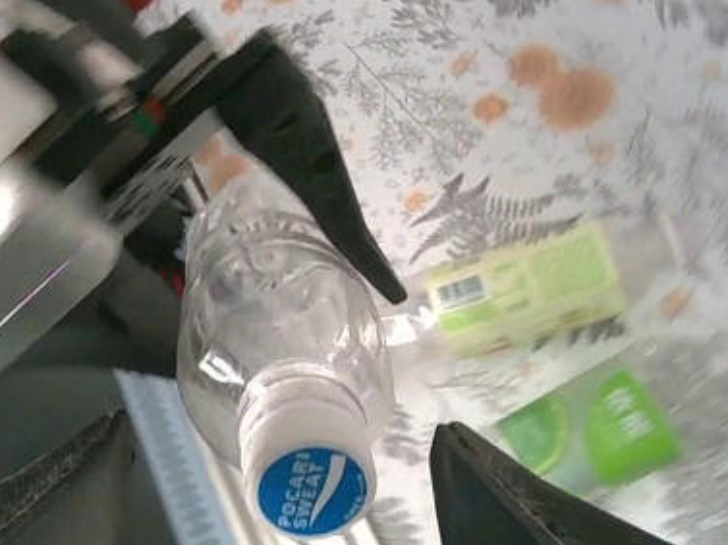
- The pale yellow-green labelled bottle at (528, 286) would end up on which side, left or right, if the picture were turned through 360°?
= right
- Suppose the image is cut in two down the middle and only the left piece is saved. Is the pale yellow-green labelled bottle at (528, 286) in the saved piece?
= no
